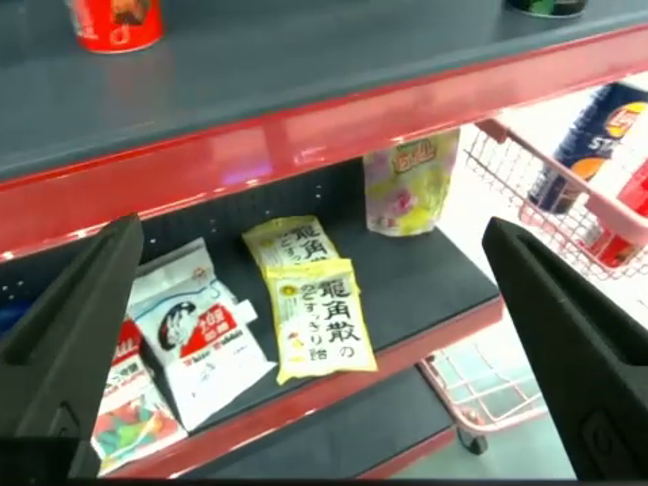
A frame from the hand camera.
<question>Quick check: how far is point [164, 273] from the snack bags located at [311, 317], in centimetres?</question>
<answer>21.7 centimetres</answer>
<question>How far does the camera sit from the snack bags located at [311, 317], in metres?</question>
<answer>0.620 metres</answer>
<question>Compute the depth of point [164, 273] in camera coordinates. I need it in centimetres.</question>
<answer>60.7 centimetres</answer>
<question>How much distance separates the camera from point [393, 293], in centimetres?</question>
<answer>69.1 centimetres</answer>
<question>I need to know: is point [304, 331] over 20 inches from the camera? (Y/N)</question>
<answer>Y</answer>
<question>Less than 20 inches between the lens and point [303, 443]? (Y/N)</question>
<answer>N</answer>
